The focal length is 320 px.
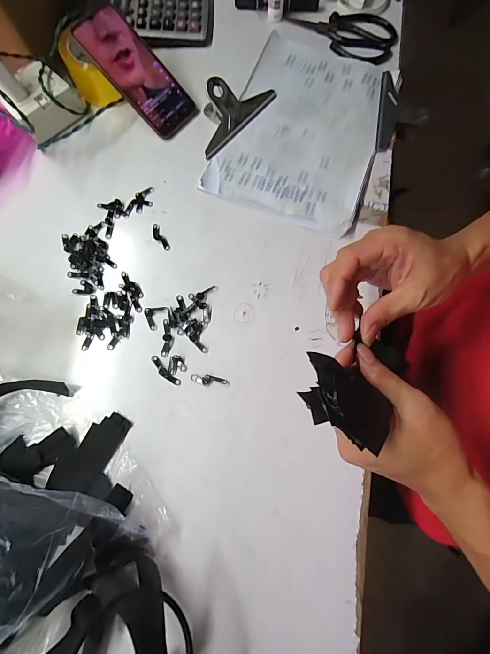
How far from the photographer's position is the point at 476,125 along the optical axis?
157.4cm

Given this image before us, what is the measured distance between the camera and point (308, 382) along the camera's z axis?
369 mm

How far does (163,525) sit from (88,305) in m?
0.262

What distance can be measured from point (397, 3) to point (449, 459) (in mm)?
714

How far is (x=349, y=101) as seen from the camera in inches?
18.54

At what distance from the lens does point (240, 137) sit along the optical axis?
445mm

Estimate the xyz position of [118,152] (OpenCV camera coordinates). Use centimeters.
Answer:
(-18.3, -25.2, 46.1)

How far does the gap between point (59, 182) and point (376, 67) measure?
501 mm

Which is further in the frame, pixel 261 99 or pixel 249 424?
pixel 261 99

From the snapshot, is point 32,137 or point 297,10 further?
point 297,10

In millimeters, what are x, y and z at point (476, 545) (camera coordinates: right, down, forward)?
(168, 158, 235)

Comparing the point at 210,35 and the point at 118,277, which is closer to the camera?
the point at 118,277

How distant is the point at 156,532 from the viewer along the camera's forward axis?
33.0 centimetres

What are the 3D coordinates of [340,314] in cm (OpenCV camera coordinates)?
(7.9, -1.0, 26.3)

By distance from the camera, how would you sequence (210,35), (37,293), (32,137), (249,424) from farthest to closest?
(210,35)
(32,137)
(37,293)
(249,424)

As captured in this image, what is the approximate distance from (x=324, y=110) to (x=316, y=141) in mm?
62

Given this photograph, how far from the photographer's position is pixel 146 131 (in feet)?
1.516

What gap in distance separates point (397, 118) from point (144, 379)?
20.11 inches

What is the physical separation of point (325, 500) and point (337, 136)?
1.558ft

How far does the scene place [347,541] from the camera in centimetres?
32.6

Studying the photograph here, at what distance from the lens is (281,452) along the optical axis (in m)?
0.353

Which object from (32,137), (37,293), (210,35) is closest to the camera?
(37,293)

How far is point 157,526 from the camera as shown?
1.087 feet
